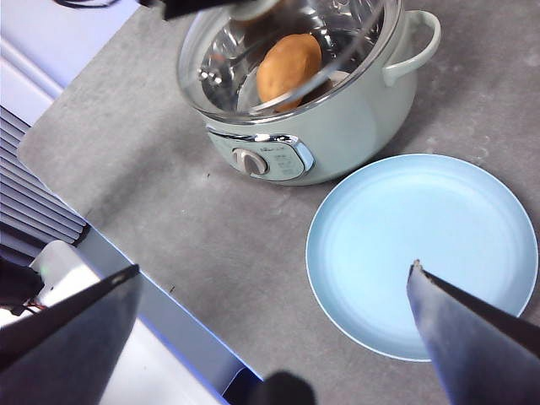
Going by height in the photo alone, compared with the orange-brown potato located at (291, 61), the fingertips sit lower.
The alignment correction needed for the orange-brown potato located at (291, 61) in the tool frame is 1.7 cm right and 6.5 cm up.
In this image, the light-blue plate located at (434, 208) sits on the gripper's right.
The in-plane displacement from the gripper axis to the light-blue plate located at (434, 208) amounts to 15.8 cm right and 7.3 cm down.
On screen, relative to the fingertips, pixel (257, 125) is higher.
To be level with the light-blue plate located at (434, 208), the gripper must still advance 23.7 cm.
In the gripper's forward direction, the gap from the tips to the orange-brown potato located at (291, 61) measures 32.9 cm.
